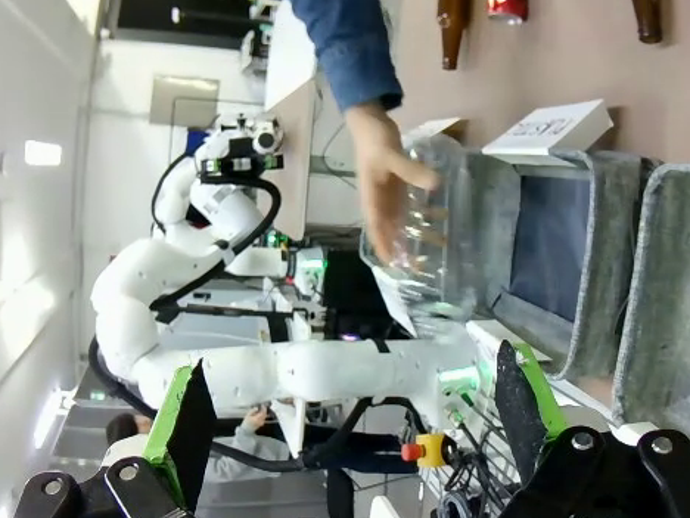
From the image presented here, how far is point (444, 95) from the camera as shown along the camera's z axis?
0.927 metres

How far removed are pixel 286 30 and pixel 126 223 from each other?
3584mm

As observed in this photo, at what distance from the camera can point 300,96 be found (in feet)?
6.901

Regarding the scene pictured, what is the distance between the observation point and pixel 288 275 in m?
2.289

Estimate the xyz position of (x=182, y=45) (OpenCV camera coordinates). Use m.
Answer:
(-1.628, -2.137, 4.932)

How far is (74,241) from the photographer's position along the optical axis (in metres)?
4.909

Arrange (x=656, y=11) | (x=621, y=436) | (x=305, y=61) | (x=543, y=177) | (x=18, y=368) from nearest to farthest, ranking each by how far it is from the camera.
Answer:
(x=621, y=436) < (x=656, y=11) < (x=543, y=177) < (x=305, y=61) < (x=18, y=368)

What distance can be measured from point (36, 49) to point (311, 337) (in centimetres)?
304.2

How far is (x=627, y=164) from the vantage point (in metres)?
0.455

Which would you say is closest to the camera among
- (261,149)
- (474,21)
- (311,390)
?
(474,21)

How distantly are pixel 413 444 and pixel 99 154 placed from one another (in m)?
4.932

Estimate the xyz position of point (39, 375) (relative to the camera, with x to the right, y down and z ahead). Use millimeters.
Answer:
(-2445, 956, 3772)

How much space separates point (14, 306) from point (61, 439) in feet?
4.768

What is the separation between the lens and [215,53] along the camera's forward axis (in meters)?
5.017

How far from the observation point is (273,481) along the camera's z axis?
389.5 cm

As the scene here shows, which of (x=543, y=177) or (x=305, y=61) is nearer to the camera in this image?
(x=543, y=177)

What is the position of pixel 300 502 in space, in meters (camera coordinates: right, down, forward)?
(-0.321, 1.794, 3.684)

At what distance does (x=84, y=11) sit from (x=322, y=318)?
390.4cm

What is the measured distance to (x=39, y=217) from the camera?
12.331 ft

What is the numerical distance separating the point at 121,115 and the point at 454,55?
4.934 meters

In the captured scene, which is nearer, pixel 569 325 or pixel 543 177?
pixel 569 325

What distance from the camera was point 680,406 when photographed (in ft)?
1.337

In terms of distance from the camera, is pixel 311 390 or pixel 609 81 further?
pixel 311 390
